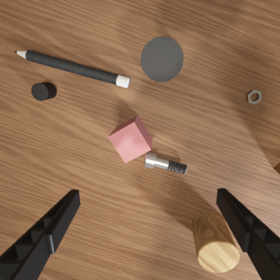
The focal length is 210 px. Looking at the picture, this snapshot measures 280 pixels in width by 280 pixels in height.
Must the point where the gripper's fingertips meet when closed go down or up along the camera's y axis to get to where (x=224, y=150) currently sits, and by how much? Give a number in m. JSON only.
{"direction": "up", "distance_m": 0.026}

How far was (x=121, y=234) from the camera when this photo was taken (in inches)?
11.06

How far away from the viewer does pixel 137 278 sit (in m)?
0.303

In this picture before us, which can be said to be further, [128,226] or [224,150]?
[128,226]

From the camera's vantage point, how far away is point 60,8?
0.202 m

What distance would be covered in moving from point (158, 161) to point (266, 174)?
12.7 cm

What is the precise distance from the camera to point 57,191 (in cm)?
26.9

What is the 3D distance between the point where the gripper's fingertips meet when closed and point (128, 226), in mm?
160

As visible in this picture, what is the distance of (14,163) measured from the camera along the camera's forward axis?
0.861 ft

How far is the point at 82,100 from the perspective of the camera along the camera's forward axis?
0.749 ft

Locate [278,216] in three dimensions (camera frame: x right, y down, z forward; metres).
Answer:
(0.169, 0.093, 0.248)

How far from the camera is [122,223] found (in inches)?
10.83

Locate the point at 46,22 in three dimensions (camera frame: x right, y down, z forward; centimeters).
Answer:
(-9.1, -11.5, 20.7)

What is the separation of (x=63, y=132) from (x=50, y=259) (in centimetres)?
19.8

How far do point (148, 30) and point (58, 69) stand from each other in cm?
9.7

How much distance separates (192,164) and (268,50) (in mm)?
138

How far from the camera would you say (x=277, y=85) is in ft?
0.664

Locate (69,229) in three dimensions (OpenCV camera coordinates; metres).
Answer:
(-0.096, 0.121, 0.287)

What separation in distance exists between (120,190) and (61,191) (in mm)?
77

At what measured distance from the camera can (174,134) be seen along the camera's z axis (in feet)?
0.752

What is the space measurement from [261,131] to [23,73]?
260 millimetres
